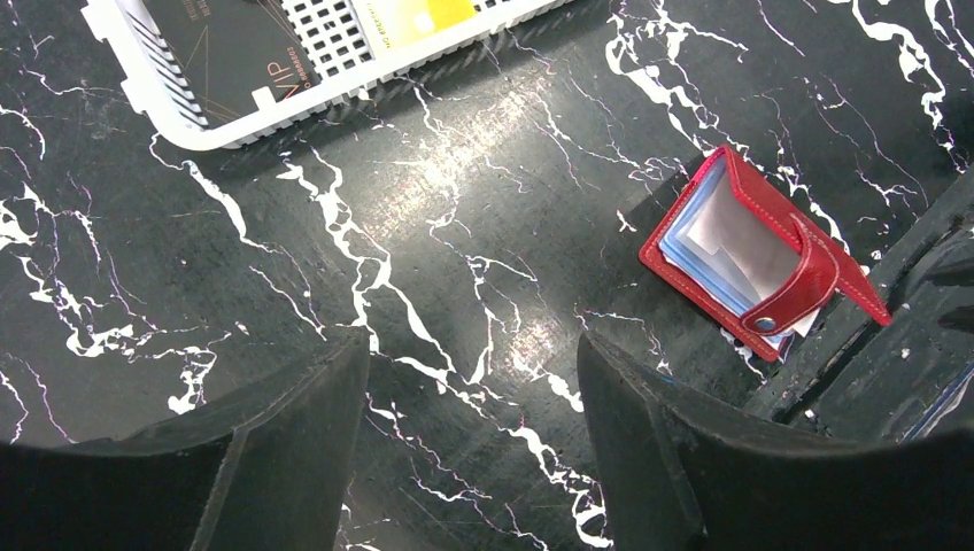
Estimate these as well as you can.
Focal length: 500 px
Query: I need the approach-axis distance from the fingertips to the black card seen at (x=231, y=39). [centimetres] Round it. Just the number.
Result: 16
Query: I need the approach-axis distance from the fingertips to the card holder seen at (x=826, y=272). [centimetres] Round it. Just the number.
Result: 8
Query: What's the left-right separation from the fingertips to the black card seen at (x=231, y=39)? [centimetres] Round it. Just the number. Count right as positive.
Result: -12
Query: How far sideways must you move the gripper to be aligned with the card holder seen at (x=826, y=272)? [centimetres] Round it. Just the number. Positive means right.
Result: 17
